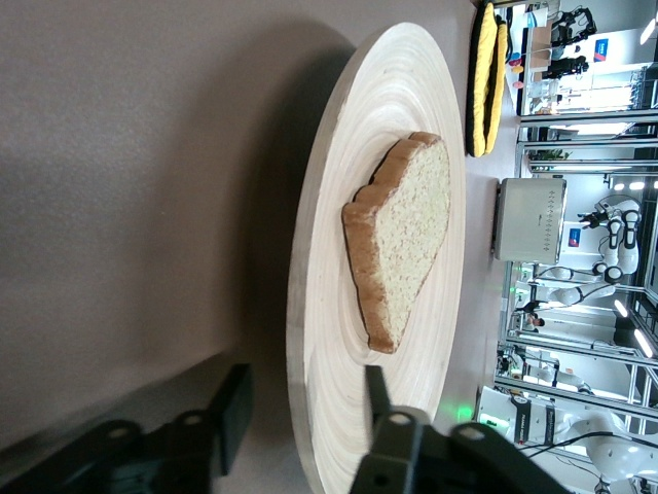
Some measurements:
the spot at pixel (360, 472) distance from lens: 88 mm
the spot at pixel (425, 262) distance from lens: 307 mm
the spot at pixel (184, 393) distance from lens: 148 mm
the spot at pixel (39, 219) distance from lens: 100 mm
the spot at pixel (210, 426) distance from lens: 115 mm
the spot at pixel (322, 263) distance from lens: 169 mm
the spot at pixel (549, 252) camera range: 1111 mm
